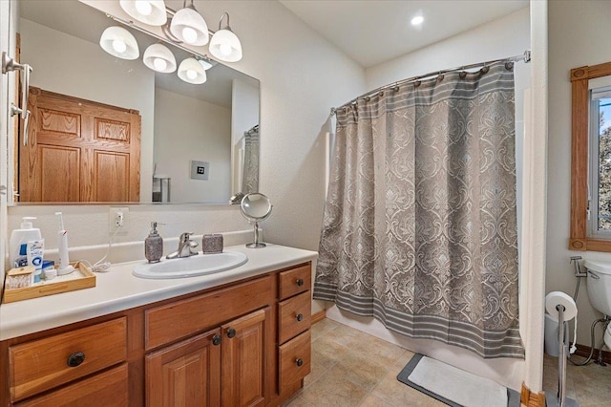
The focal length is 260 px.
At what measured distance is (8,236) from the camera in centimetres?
106

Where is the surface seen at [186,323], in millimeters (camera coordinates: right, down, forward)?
(-438, 442, 973)

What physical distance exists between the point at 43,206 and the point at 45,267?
0.29 meters

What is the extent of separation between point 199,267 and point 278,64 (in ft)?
5.24

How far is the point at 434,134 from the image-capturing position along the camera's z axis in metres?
1.79

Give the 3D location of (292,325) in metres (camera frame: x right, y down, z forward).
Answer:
(-0.07, 0.65, 1.41)

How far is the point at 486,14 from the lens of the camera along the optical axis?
81.9 inches

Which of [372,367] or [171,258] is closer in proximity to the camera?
[171,258]

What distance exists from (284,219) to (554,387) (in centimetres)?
199

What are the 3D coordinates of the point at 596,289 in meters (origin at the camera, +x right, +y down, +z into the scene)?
(1.88, 0.56, 1.71)

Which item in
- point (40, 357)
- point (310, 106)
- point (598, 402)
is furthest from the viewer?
point (310, 106)

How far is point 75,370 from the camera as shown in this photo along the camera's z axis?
2.44 feet

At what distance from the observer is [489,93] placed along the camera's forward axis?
5.24ft

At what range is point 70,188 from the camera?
1.17m

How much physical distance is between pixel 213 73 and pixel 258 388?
178 centimetres

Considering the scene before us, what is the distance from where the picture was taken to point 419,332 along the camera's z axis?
180 centimetres

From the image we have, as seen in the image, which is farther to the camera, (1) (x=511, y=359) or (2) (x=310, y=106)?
(2) (x=310, y=106)

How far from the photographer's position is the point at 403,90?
6.37 ft

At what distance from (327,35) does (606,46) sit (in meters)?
2.03

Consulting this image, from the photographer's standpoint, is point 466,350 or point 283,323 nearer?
point 283,323

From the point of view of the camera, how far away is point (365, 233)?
2.14 meters

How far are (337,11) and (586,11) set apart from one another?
1790 millimetres

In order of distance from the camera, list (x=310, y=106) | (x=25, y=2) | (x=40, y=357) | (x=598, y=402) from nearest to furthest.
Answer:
(x=40, y=357) → (x=25, y=2) → (x=598, y=402) → (x=310, y=106)
